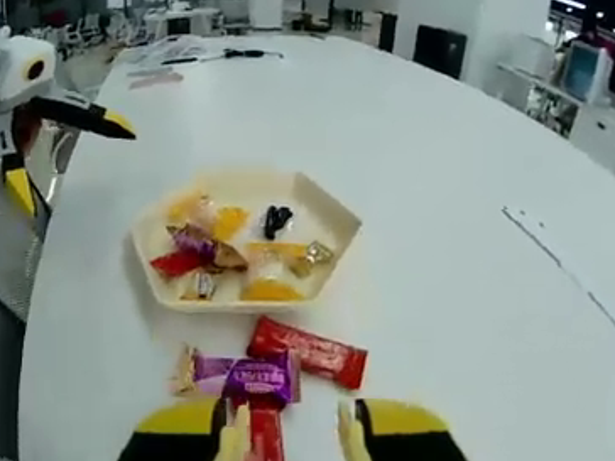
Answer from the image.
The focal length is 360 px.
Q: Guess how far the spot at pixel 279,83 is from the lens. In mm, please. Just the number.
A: 841
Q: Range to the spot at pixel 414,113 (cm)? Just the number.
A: 74.0
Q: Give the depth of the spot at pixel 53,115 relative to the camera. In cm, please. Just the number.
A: 31.8
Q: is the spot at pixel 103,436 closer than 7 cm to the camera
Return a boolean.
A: false
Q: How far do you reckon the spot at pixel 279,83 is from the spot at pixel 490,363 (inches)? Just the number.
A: 31.1
